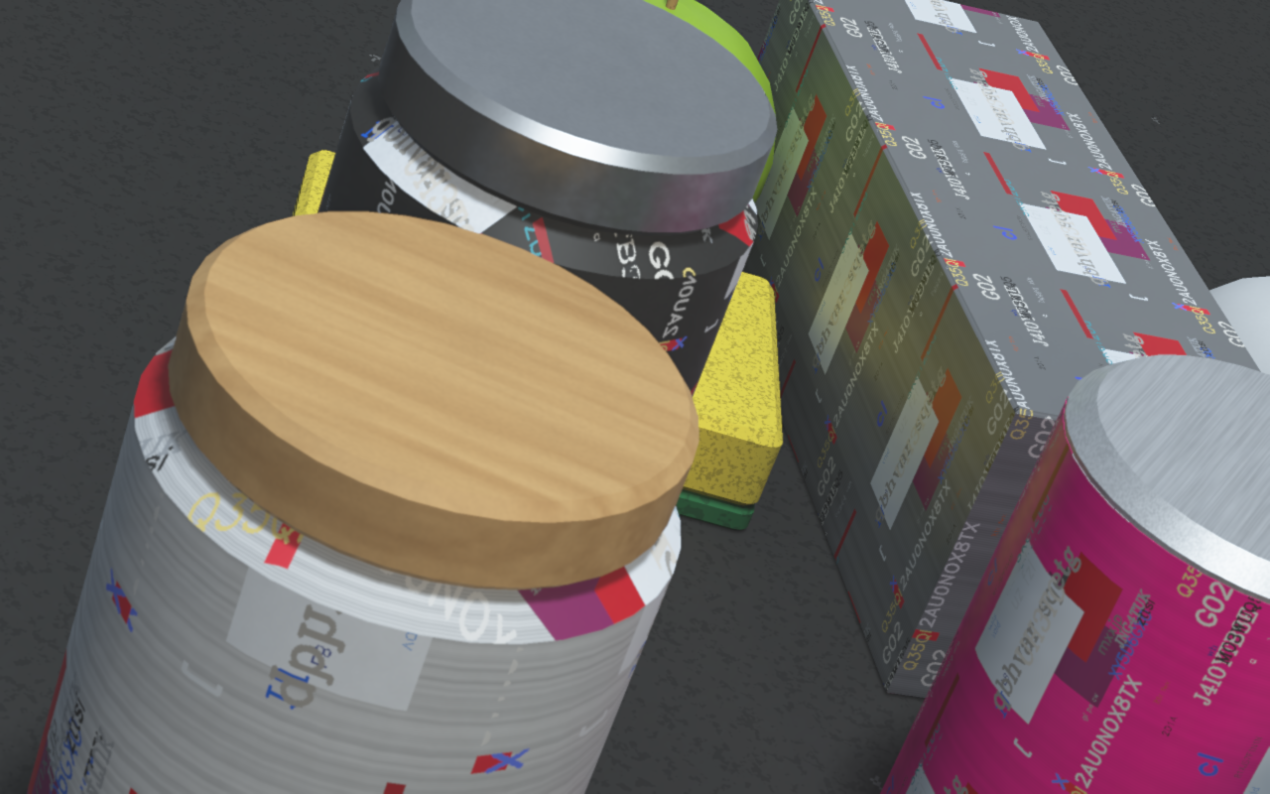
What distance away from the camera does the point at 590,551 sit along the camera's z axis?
0.386 meters

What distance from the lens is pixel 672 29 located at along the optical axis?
1.635 ft

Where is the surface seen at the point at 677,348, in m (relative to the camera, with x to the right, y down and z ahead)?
(0.007, -0.008, 0.478)

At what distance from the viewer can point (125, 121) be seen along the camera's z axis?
69.2 cm

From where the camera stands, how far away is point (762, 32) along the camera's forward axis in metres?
0.862

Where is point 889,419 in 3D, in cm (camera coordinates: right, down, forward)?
(5.4, 0.5, 61.2)

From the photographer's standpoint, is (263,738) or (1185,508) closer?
(263,738)

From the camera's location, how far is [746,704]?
573 mm

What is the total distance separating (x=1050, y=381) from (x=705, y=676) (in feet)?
0.296

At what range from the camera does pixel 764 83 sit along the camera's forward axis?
68.8cm

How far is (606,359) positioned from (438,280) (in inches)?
1.08

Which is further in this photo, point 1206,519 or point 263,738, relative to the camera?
point 1206,519

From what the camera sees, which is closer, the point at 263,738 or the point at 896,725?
the point at 263,738

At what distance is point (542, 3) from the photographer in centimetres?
49.0

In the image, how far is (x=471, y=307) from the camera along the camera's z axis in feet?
1.360

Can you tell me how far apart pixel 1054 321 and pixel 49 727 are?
24.7cm

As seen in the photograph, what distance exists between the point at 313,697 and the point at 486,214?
0.335 feet
